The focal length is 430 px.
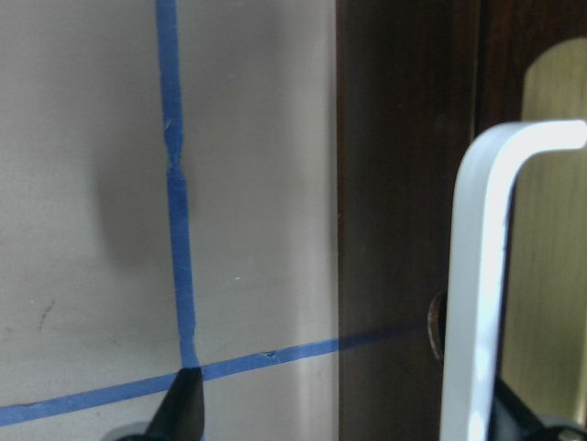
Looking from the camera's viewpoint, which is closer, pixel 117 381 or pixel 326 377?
pixel 117 381

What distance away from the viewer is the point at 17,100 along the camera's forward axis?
0.199 meters

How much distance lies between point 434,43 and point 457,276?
9.5 cm

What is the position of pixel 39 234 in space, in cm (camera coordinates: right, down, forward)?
(-12.8, 0.6, 21.2)

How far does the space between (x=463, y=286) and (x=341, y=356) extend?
0.556ft

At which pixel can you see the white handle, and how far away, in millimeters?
(477,276), 129 millimeters

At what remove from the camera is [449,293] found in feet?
0.468

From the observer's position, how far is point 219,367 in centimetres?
26.2

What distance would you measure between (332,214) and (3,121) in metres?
0.181

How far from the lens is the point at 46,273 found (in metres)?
0.217

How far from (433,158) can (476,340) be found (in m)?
0.079

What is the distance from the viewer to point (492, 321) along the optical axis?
13.0 cm

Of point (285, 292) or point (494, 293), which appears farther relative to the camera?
point (285, 292)

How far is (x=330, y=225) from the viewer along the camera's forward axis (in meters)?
0.272

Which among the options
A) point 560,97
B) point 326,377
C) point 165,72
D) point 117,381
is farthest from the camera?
point 326,377

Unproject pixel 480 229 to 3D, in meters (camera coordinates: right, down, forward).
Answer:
(0.054, 0.002, 0.126)

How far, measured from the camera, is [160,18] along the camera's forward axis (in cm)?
21.4

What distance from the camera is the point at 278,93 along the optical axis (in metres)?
0.244
